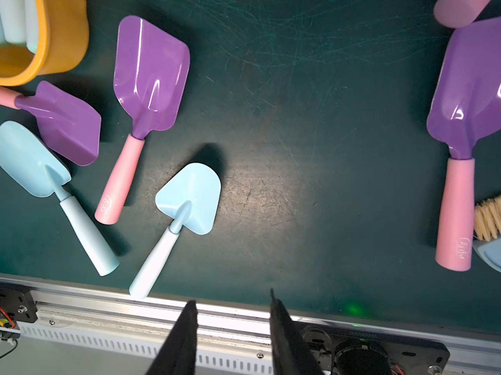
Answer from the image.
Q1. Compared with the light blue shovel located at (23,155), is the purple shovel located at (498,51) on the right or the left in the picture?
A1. Right.

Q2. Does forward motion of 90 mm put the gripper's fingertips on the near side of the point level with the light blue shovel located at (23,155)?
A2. Yes.

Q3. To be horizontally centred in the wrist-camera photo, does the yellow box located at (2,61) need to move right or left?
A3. Right.

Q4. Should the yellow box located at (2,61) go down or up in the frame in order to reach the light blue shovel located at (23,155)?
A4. Down.

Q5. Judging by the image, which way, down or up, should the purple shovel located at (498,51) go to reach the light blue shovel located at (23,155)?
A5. Down.

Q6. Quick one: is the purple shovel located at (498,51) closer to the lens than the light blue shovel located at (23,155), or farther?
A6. Closer.

